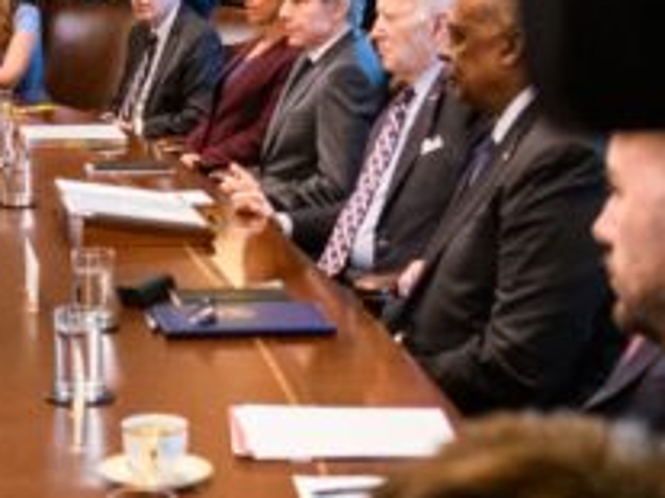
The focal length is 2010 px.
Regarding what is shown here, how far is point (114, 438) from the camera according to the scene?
7.62ft

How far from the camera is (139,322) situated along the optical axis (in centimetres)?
295

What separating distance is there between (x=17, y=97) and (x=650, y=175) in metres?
4.99

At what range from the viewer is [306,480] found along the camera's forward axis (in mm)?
2184

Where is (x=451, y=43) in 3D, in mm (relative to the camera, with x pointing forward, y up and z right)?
(3550, 354, 200)

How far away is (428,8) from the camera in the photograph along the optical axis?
4112 millimetres

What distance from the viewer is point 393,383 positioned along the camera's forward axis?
8.71 feet

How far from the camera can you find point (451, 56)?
360 centimetres

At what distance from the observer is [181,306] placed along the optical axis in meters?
2.99

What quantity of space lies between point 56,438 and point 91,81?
496 cm

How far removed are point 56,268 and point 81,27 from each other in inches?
158

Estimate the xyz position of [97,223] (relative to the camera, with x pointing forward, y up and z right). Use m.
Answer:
(3.77, 0.05, -0.44)

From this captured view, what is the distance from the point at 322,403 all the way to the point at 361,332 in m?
0.42

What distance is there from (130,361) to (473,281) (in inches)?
34.1

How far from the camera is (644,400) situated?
258cm

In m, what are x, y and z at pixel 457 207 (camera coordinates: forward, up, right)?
(3.69, 0.07, 0.22)

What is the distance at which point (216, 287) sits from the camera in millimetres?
3236

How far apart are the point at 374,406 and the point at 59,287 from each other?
0.83 m
